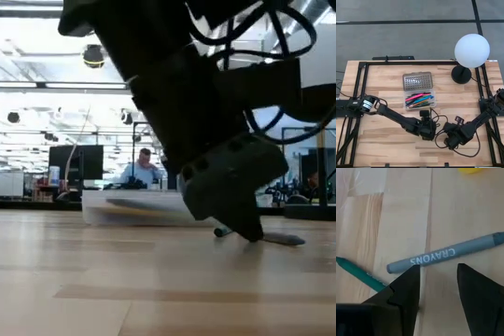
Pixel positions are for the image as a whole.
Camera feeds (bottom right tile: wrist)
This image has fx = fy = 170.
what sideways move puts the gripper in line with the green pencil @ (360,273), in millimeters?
59 millimeters to the left
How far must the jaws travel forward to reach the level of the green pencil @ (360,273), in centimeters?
1.8 centimeters
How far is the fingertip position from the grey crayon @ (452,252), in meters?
0.016 meters
